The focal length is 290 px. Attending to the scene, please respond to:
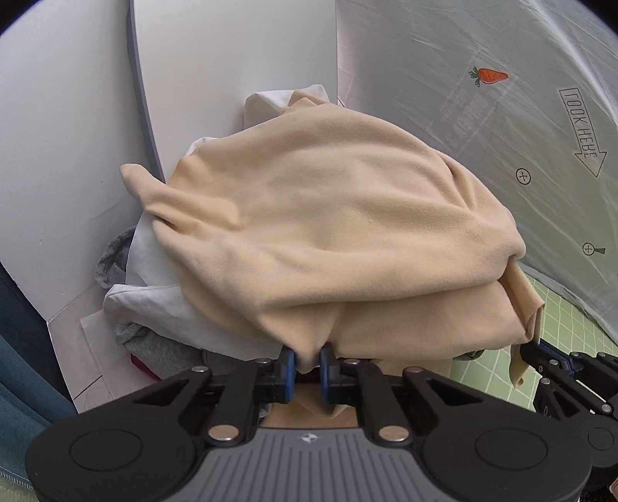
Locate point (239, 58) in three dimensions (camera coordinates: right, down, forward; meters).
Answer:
(-0.114, -0.364, 0.360)

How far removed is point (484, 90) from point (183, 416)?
21.91 inches

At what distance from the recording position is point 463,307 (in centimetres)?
15.2

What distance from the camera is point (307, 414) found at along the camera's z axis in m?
0.26

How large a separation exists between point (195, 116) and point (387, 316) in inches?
16.30

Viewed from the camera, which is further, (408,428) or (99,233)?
(99,233)

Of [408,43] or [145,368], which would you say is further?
[408,43]

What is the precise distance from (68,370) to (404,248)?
16.46 inches

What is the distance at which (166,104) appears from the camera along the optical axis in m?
0.32

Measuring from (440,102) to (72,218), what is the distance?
2.087 feet

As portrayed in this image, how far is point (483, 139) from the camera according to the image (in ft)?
1.30

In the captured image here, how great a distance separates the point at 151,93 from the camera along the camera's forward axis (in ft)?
0.96

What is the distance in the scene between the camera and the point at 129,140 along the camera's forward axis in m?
0.31

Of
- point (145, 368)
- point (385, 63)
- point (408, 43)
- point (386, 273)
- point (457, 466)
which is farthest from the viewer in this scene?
point (385, 63)

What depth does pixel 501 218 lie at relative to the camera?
0.16m

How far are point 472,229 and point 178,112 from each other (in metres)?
0.41

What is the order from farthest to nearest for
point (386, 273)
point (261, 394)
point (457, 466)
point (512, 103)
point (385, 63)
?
point (385, 63)
point (512, 103)
point (386, 273)
point (261, 394)
point (457, 466)

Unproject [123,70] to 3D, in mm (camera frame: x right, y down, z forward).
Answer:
(-244, -277, 243)

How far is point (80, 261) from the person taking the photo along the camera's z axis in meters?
0.33

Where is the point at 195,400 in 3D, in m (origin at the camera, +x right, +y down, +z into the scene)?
(-0.033, 0.035, 0.074)

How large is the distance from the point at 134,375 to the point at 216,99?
1.370 ft

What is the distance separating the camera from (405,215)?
5.99 inches

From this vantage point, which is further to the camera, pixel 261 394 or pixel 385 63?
pixel 385 63
